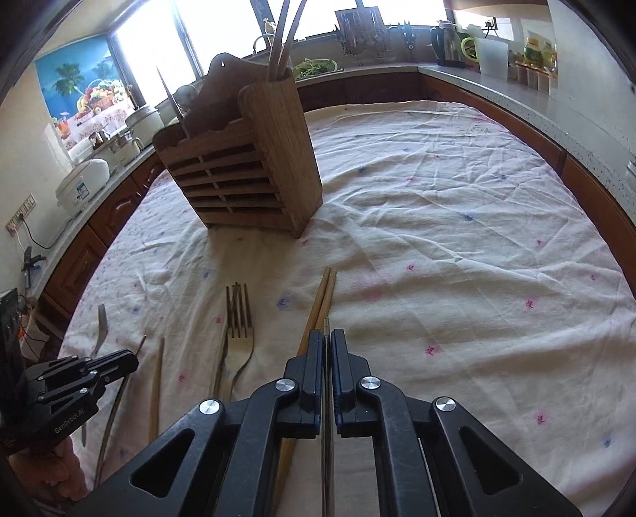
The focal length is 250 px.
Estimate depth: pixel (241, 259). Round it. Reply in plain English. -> In this image, the depth of pixel (241, 259) is roughly 0.22 meters.
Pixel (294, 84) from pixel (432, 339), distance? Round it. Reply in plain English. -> distance from pixel (294, 84) to pixel (432, 339) is roughly 0.22 meters
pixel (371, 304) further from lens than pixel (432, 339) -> yep
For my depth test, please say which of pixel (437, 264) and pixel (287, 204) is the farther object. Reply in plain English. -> From the camera's viewpoint, the farther of pixel (437, 264) and pixel (287, 204) is pixel (287, 204).
